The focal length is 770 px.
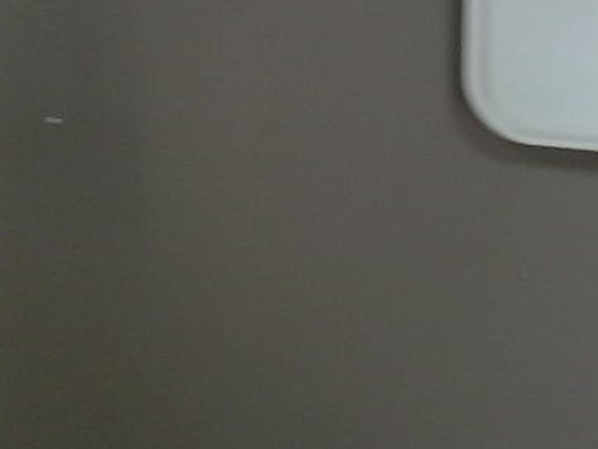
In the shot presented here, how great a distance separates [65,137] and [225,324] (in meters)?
0.11

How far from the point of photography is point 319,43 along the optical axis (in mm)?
378

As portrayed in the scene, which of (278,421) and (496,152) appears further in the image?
(496,152)

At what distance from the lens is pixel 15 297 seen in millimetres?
349

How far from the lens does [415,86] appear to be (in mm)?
381

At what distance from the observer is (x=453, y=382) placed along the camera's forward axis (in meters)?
0.36

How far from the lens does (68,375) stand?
0.35m

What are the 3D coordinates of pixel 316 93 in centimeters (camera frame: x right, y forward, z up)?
(0.9, 37.5, 6.4)

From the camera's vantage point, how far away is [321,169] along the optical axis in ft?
1.21

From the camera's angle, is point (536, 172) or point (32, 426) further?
point (536, 172)

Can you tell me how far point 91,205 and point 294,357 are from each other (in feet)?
0.38

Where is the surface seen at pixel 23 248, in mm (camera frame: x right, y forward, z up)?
(-121, 352, -10)

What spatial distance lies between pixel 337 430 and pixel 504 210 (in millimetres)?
133

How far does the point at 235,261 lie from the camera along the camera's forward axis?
0.36 m

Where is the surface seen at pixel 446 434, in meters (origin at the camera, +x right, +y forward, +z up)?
(0.069, 0.359, -0.099)

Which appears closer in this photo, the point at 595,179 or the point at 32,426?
the point at 32,426

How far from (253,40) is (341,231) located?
0.10 meters

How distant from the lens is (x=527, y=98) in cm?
38.3

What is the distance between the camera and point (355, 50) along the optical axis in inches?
14.96

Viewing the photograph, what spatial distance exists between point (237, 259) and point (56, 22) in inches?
5.51

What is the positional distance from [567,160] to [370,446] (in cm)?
17.2
